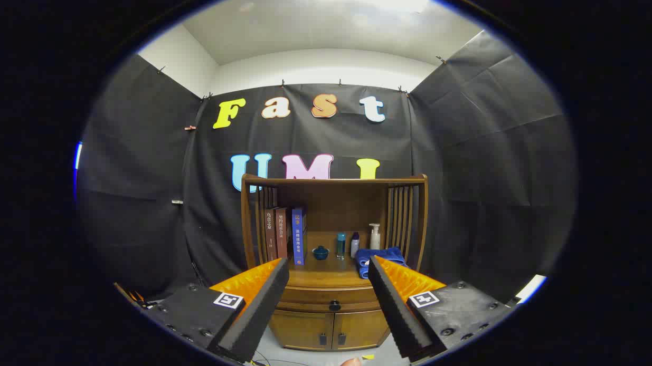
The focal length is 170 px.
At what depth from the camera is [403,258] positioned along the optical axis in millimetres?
527

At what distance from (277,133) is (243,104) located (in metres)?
0.515

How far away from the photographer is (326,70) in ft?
4.512

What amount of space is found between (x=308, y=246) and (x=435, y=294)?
798mm

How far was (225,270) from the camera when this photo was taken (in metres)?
1.031

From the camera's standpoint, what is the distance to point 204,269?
98.8 centimetres

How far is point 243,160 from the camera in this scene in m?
1.145

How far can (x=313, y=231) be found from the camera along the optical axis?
799 mm

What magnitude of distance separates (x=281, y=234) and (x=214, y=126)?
4.062ft

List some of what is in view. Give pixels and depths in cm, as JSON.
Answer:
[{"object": "wooden cabinet", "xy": [329, 243], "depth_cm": 78.8}, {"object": "closed drawer", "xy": [330, 297], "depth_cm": 42.2}, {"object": "countertop", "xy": [325, 275], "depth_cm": 53.5}]

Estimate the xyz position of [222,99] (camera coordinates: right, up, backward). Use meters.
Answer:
(-0.982, 0.911, -1.238)

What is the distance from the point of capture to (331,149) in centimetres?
118.6

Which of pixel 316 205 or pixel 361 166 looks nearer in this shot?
pixel 316 205

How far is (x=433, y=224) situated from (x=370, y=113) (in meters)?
1.071

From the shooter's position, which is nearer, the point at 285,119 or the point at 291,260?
the point at 291,260

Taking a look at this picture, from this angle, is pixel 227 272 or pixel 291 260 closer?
pixel 291 260

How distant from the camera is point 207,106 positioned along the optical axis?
1209 millimetres

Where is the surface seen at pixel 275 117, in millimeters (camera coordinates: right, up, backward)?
(-392, 585, -1224)
